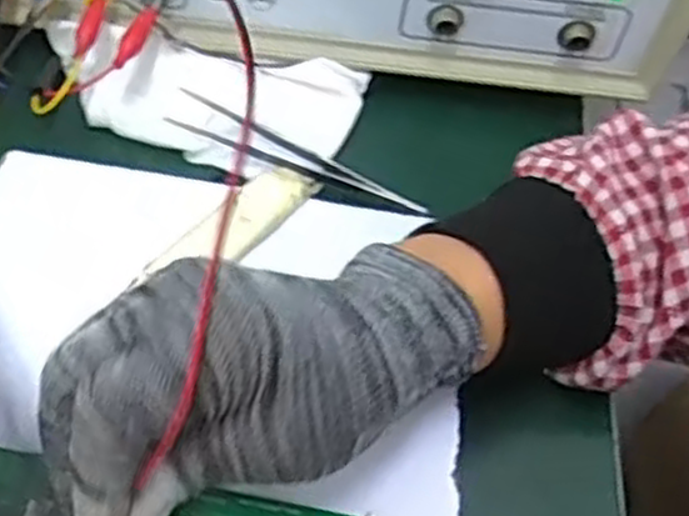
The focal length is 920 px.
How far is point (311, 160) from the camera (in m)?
0.403
